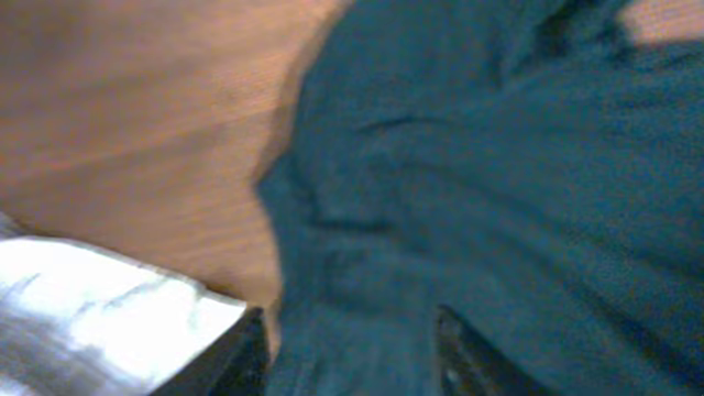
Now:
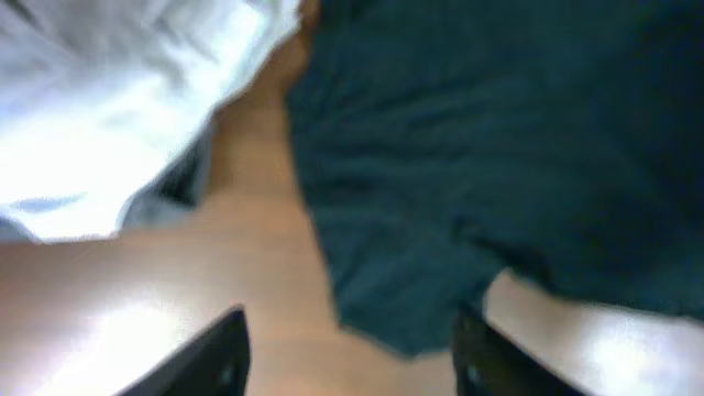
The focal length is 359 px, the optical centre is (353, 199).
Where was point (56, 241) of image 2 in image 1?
out of view
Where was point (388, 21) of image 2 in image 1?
[348, 345]
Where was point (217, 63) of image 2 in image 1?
out of view
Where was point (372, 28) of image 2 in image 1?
[330, 359]
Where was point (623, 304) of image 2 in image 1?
out of view
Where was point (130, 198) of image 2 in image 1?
out of view
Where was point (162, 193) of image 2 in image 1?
out of view
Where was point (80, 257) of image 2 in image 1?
out of view
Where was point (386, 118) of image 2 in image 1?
out of view
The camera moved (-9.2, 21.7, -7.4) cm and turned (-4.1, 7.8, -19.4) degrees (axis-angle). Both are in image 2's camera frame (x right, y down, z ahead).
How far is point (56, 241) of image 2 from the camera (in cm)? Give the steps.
In image 1: out of view, so can't triangulate
Depth ≈ 32.9 cm
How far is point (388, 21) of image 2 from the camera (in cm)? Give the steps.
In image 1: (348, 345)
Lens distortion: small
Corrected for the turn = (348, 345) rotated by (4.1, -7.8, 19.4) degrees = (256, 301)
Disparity in y = 301 - 21 = 280 px
Pixels from centre = 301 - 199 = 102 px
Depth = (focal length * move down - pixels from centre * move ahead) / disparity = (359 * 21.7 - 102 * (-7.4)) / 280 = (7790.3 - (-754.8)) / 280 = 8545.1 / 280 = 30.5 cm
